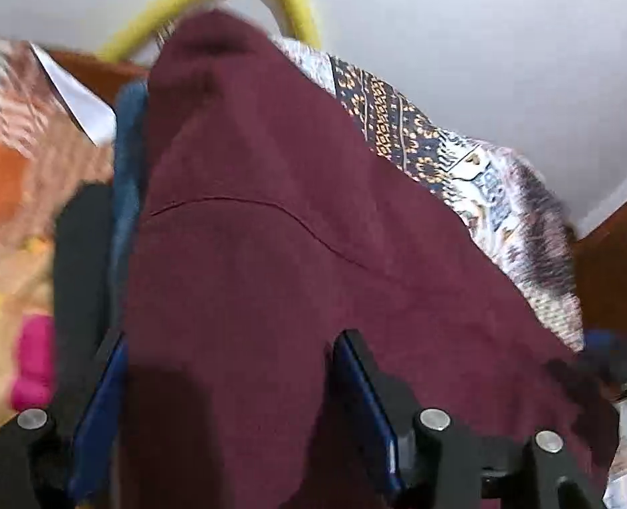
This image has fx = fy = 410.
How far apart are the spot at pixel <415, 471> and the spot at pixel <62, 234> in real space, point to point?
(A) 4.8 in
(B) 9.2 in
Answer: (B)
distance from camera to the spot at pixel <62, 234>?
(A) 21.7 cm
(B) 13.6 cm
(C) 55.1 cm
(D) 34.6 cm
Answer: (A)
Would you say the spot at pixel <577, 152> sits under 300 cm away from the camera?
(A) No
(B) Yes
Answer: (B)
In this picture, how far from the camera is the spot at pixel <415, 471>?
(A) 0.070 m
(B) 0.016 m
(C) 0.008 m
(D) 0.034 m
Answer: (A)
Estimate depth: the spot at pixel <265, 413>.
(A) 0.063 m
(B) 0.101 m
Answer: (B)
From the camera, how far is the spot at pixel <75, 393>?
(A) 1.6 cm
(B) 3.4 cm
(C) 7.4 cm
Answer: (C)
